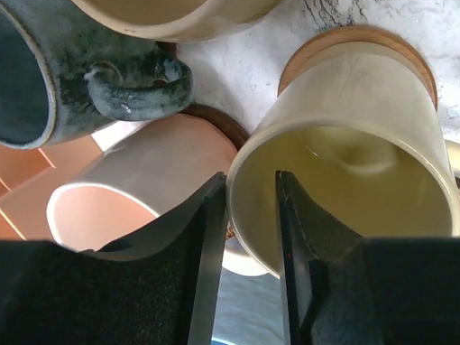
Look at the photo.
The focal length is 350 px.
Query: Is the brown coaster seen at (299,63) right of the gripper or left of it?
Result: Right.
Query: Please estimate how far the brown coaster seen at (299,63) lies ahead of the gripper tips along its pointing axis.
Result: ~3 inches.
